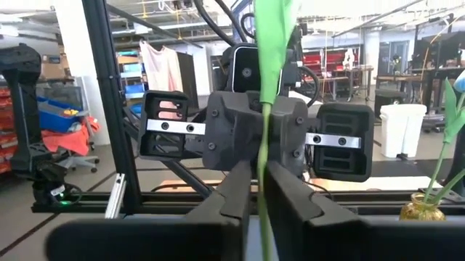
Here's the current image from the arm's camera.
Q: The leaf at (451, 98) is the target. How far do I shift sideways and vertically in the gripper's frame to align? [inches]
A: right 13.2 inches; down 1.0 inches
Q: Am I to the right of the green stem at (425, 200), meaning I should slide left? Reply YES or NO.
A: NO
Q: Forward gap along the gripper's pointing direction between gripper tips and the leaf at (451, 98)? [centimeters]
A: 27.4 centimeters
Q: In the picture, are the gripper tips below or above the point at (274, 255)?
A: above
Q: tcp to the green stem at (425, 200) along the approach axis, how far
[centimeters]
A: 19.9 centimeters
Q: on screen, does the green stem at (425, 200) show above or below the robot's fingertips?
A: below
